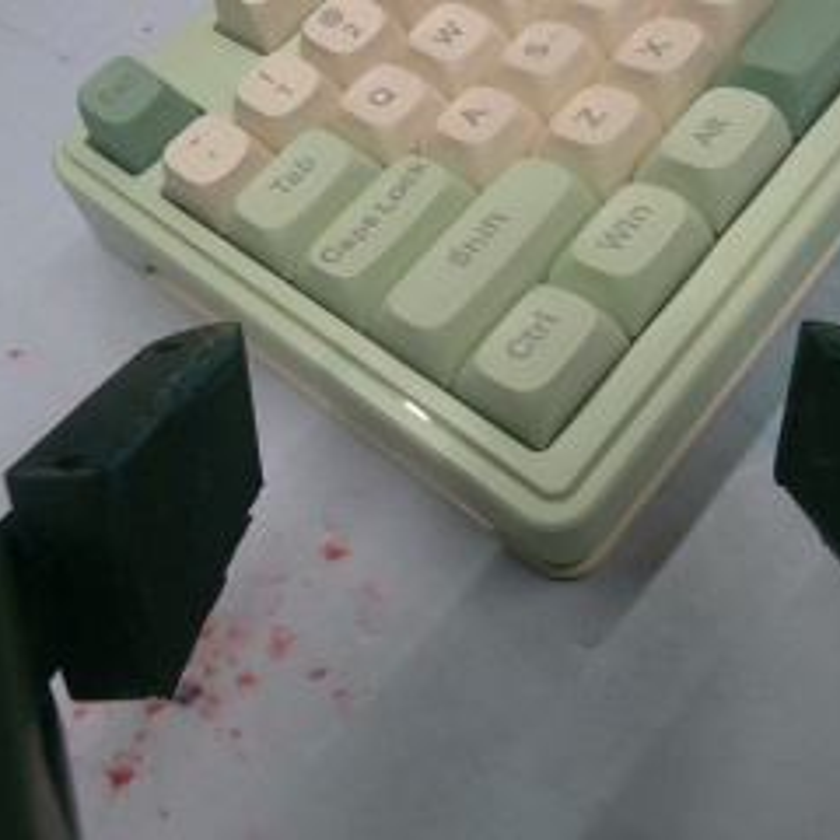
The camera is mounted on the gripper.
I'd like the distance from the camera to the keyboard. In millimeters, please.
124 millimetres
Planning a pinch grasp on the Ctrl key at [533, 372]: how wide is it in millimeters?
22 millimetres
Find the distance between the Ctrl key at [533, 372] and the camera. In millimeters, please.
109 millimetres
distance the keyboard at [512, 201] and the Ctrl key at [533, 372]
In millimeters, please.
32 millimetres
